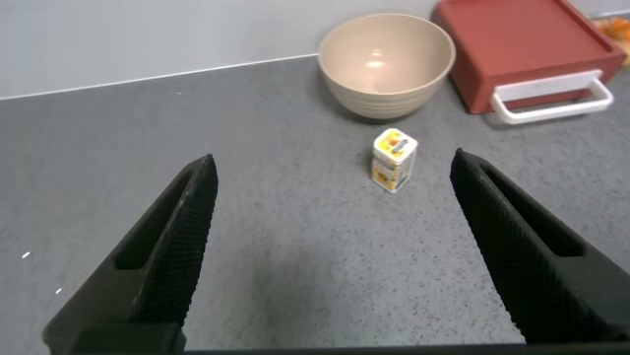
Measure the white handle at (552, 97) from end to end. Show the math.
True size ~ 15.6 cm
Edge pixels: (493, 107), (607, 88)
Size in pixels = sqrt((607 - 493)**2 + (107 - 88)**2) = 116 px
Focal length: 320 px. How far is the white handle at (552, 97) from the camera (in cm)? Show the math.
Depth = focal length * true size / size in pixels = 320 * 15.6 / 116 = 43.0 cm
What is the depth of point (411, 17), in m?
0.515
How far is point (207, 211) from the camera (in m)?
0.108
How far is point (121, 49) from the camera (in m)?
0.623
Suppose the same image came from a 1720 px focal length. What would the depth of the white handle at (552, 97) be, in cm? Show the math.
Depth = focal length * true size / size in pixels = 1720 * 15.6 / 116 = 231.3 cm
